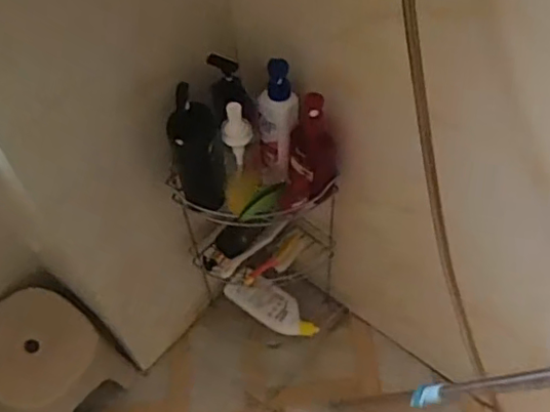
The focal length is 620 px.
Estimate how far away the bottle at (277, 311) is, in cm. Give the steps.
Edges: (233, 282), (310, 336)
Real size ≈ 21.7 cm
Size in pixels = √((310 - 233)² + (336 - 282)²) = 94 px
Depth = focal length × real size / size in pixels = 620 × 21.7 / 94 = 143.1 cm
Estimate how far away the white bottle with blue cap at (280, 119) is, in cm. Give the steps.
Edges: (277, 58), (277, 181)
Real size ≈ 19.8 cm
Size in pixels = 181 - 58 = 123 px
Depth = focal length × real size / size in pixels = 620 × 19.8 / 123 = 99.8 cm
